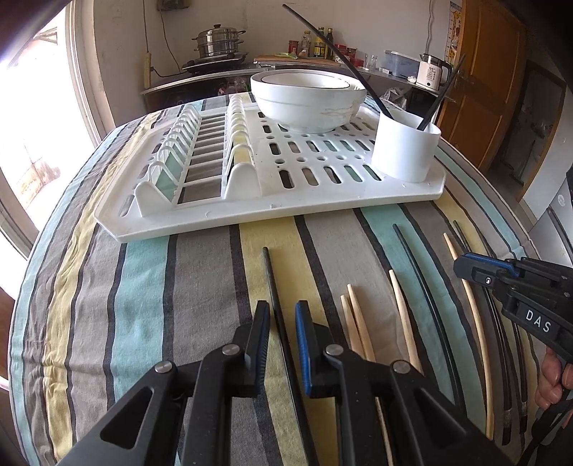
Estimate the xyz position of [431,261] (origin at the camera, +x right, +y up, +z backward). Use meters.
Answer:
(0.122, -0.009, -0.153)

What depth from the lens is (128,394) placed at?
4.8cm

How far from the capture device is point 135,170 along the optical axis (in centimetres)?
21.2

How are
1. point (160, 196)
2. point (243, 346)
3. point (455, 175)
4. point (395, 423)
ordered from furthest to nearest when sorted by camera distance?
1. point (455, 175)
2. point (160, 196)
3. point (243, 346)
4. point (395, 423)

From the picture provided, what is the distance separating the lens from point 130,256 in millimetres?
151

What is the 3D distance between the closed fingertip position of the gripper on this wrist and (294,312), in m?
0.007

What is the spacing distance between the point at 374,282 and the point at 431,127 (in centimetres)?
18.6

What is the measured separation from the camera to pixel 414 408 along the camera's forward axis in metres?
0.045

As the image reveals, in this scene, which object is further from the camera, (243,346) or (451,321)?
(451,321)

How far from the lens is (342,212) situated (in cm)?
18.0

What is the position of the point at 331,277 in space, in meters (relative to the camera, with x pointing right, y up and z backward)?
(0.032, -0.018, -0.145)

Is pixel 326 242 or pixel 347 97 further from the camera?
pixel 347 97

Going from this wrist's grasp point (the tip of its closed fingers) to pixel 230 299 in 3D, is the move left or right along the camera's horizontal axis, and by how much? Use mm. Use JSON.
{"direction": "left", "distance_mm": 34}

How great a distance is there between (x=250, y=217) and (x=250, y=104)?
0.289m

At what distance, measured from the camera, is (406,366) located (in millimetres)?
63

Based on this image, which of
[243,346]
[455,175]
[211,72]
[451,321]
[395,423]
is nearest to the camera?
[395,423]

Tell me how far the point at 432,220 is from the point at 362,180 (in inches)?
3.28

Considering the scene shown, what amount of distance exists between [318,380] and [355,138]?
28.8cm

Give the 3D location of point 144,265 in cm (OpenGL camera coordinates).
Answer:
(-10.8, -1.1, -14.6)

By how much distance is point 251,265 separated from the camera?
0.149m

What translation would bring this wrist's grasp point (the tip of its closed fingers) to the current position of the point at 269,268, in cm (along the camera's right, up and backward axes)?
(-0.9, 2.3, -1.6)

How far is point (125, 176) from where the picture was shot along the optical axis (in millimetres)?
202

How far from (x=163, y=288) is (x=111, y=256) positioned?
0.239 feet

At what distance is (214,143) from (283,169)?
0.110 metres

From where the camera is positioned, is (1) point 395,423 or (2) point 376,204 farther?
(2) point 376,204

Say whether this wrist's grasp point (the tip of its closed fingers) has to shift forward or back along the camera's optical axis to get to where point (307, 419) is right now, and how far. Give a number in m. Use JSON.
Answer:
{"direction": "back", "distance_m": 0.038}

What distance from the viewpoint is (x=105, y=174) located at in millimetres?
235
